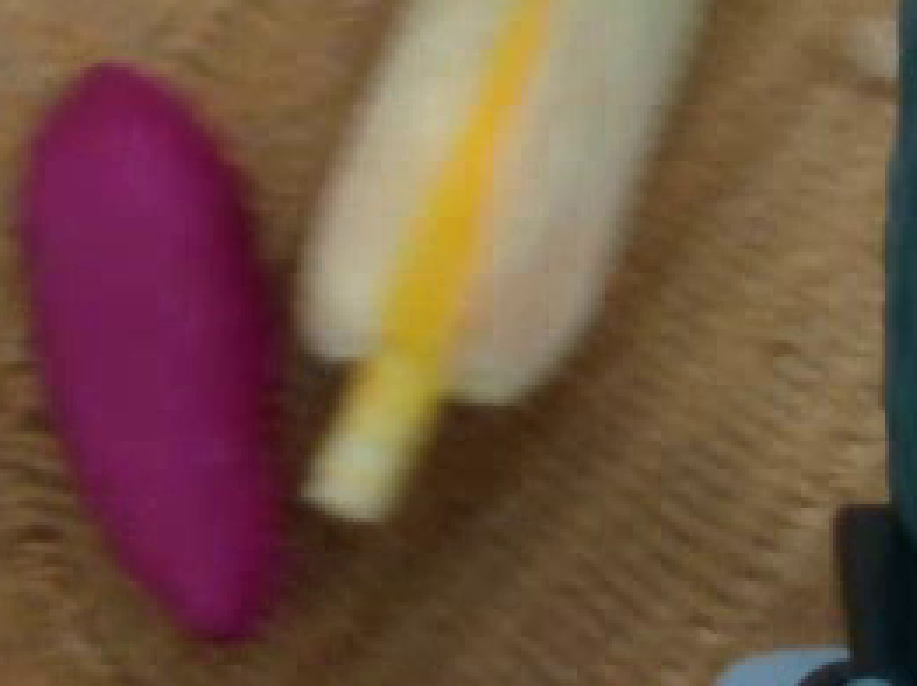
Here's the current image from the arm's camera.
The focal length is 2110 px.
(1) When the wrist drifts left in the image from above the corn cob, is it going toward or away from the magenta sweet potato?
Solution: Toward.
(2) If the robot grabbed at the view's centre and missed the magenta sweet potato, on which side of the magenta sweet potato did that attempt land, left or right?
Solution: Right.
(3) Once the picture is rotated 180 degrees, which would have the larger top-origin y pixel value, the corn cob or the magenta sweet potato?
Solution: The corn cob.
